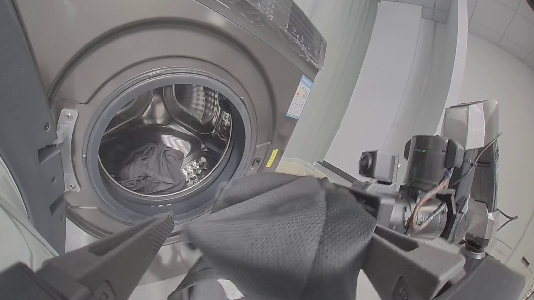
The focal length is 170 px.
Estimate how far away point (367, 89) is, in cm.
210.6
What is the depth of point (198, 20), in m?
0.213
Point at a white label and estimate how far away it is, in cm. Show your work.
Location: (305, 86)
Edges: (292, 117), (308, 78)
Size in the image = sqrt((308 - 292)**2 + (117 - 78)**2) = 42 px
Physical size ~ 11.5 cm
Depth = focal length * physical size / size in the image = 170 * 11.5 / 42 = 46.5 cm
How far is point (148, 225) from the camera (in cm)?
7.5
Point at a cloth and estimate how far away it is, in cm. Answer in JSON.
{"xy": [152, 169], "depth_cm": 42.3}
